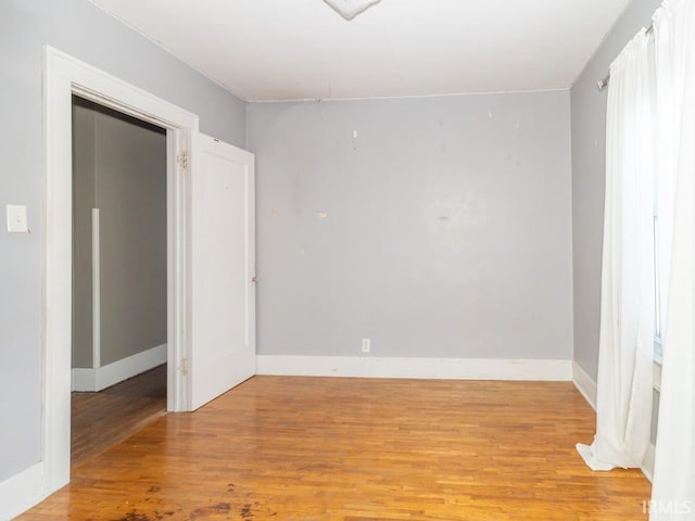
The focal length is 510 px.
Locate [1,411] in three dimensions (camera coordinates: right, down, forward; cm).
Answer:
(-151, 66, 222)

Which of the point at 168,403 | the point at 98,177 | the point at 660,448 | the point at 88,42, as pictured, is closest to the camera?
the point at 660,448

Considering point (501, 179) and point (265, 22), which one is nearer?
point (265, 22)

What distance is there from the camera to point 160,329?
5.37 meters

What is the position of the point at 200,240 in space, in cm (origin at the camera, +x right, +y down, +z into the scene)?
(-109, -15, 377)

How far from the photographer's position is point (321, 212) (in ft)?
15.7

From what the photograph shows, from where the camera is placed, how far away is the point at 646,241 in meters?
2.48

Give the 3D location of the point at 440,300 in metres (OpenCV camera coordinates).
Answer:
(0.84, 0.36, 4.62)

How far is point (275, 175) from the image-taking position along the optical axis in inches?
190

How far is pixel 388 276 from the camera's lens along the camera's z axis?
469 centimetres

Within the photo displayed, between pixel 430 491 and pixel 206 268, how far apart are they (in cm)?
229

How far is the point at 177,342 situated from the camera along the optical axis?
3.69 meters

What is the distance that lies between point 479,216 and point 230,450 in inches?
113

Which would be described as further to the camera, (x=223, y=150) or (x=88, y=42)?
(x=223, y=150)

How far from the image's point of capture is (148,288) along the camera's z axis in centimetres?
522

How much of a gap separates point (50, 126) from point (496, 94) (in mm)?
3566

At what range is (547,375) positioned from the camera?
4488 mm

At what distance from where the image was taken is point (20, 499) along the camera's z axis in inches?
90.7

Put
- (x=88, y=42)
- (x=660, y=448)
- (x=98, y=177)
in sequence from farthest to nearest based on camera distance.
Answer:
(x=98, y=177) → (x=88, y=42) → (x=660, y=448)

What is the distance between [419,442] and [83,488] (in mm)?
1856

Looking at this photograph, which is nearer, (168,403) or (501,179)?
(168,403)

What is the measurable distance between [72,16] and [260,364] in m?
3.19

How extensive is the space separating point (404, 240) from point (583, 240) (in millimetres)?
1492
